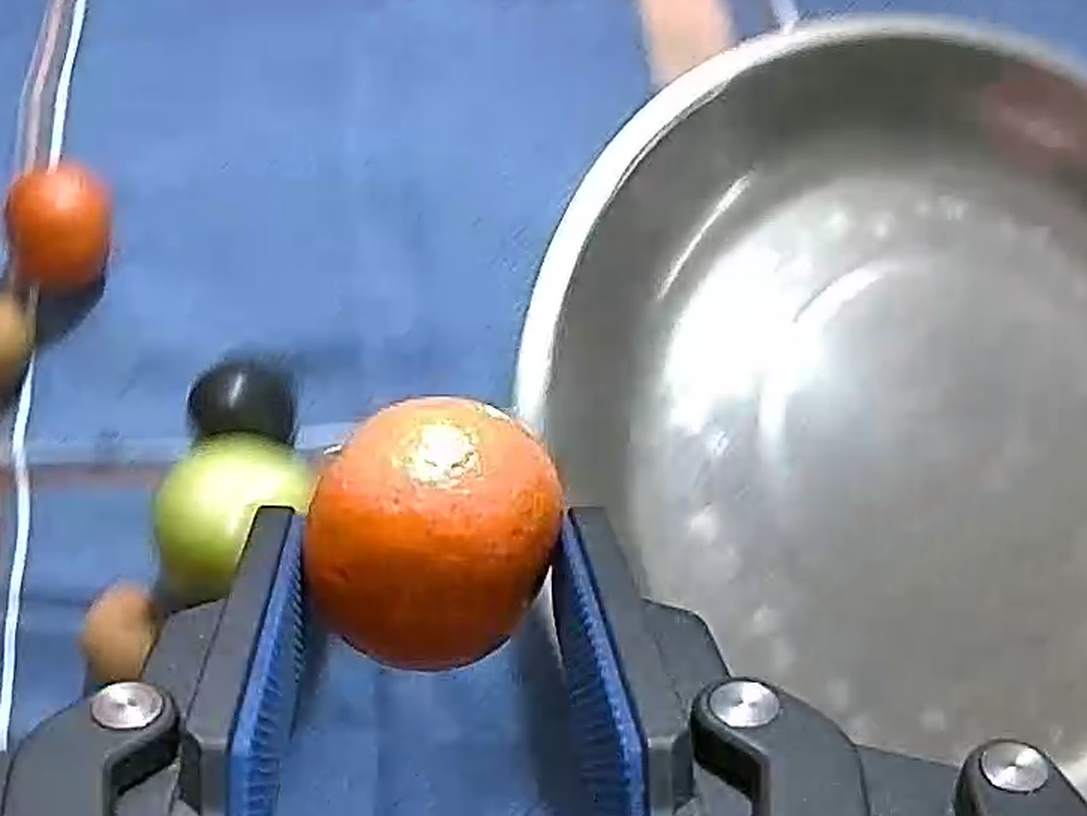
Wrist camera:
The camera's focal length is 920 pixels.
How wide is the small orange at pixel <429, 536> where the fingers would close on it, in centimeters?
2.9
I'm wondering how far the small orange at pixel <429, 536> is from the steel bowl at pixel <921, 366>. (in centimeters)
17.3
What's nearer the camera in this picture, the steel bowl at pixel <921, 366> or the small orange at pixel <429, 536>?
small orange
